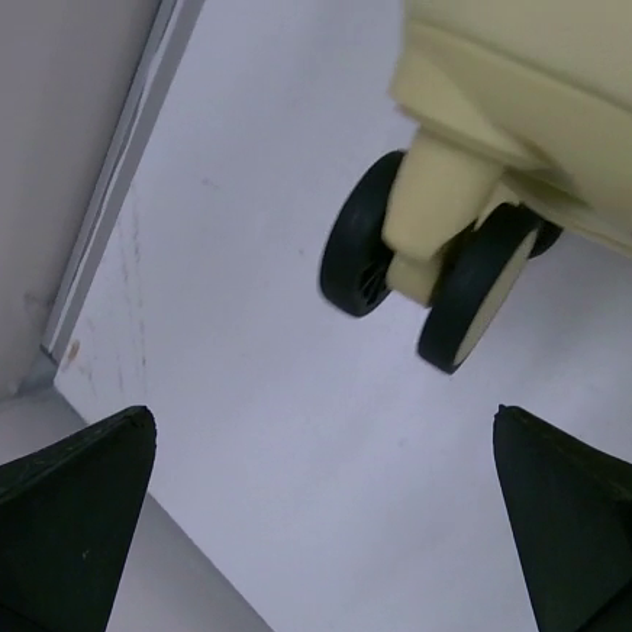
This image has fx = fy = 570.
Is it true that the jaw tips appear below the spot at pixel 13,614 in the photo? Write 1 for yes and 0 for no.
0.
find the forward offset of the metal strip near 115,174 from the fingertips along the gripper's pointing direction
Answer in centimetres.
34.0 cm or so.
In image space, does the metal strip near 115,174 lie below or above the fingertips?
The metal strip near 115,174 appears above the fingertips in the picture.
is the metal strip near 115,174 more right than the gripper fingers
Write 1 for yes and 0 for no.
0
